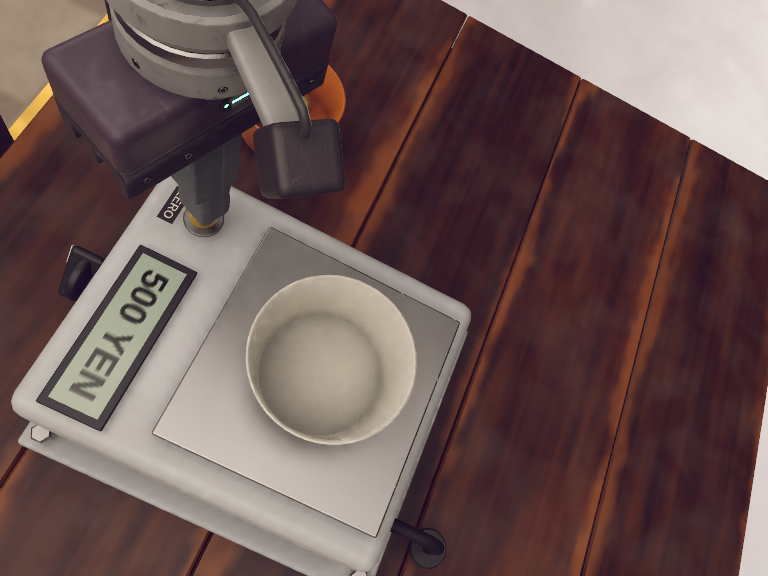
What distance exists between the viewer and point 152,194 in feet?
1.367

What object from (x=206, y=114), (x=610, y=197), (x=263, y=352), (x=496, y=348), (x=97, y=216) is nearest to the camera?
(x=206, y=114)

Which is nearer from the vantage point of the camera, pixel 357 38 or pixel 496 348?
pixel 496 348

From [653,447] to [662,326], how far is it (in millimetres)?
113

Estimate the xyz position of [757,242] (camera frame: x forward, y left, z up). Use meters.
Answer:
(0.649, -0.384, 0.047)

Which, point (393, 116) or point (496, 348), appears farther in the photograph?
point (393, 116)

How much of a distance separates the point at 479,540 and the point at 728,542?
0.224 m

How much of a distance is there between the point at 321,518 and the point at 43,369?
183 millimetres

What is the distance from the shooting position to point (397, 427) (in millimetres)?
397

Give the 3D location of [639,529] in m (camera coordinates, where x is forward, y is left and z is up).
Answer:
(0.514, -0.208, -0.197)

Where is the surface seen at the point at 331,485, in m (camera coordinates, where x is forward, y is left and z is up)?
(0.375, 0.031, -0.117)

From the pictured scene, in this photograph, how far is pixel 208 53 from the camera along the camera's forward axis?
216 millimetres

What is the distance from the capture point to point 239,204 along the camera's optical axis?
0.427 metres

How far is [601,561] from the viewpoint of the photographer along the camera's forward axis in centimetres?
49.7

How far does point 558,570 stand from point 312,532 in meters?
0.223

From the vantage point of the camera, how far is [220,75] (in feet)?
0.751

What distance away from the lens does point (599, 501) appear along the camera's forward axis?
0.516 meters

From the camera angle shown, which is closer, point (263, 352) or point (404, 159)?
point (263, 352)

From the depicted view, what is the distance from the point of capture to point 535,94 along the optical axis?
0.639 m

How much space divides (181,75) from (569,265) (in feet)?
1.422

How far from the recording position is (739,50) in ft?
6.990

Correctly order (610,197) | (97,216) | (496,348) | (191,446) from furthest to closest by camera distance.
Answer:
(610,197) → (496,348) → (97,216) → (191,446)

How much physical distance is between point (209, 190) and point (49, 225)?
0.202m
